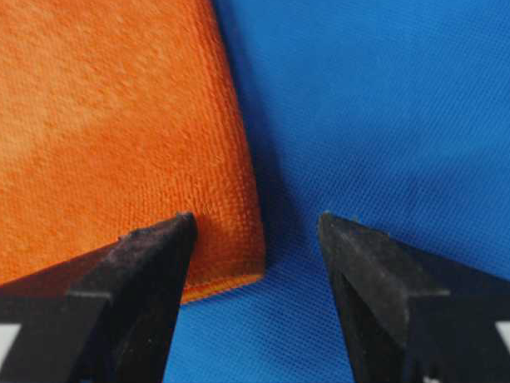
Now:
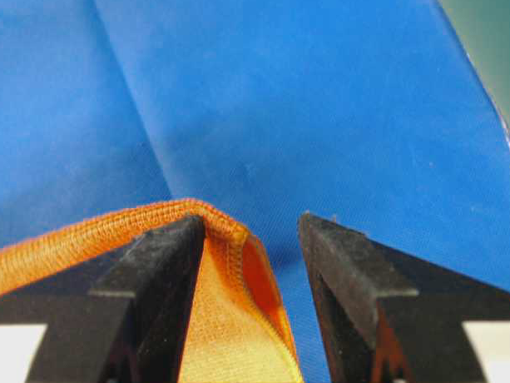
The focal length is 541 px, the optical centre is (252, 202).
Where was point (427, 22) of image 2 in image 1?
out of view
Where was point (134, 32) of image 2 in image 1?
out of view
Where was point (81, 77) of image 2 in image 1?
out of view
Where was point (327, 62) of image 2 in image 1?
out of view
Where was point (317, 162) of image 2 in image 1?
out of view
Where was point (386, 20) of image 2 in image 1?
out of view
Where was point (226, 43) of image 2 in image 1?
out of view
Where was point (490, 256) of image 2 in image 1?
out of view
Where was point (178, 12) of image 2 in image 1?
out of view
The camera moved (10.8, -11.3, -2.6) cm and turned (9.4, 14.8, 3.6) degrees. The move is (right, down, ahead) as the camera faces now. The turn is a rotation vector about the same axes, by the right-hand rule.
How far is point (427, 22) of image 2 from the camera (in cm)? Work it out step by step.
In image 1: out of view, so can't triangulate
Estimated depth ≈ 30.5 cm
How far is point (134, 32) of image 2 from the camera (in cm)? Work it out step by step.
In image 1: out of view, so can't triangulate
Estimated depth ≈ 29.3 cm
